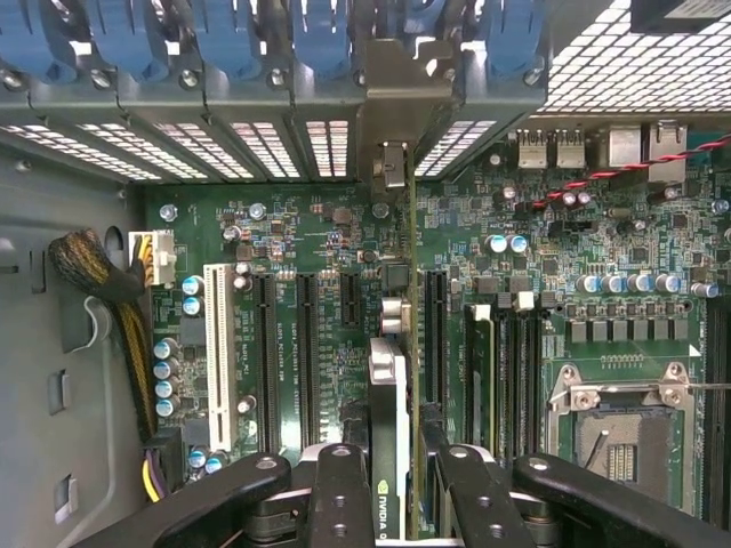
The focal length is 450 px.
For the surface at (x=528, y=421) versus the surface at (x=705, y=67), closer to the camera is the surface at (x=705, y=67).
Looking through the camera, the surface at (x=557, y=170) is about 214mm away.
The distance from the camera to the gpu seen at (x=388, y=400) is 136mm.
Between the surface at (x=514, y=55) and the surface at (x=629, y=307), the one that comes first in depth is the surface at (x=514, y=55).
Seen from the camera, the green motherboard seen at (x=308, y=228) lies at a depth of 215mm.
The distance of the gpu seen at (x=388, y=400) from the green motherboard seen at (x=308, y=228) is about 105mm.
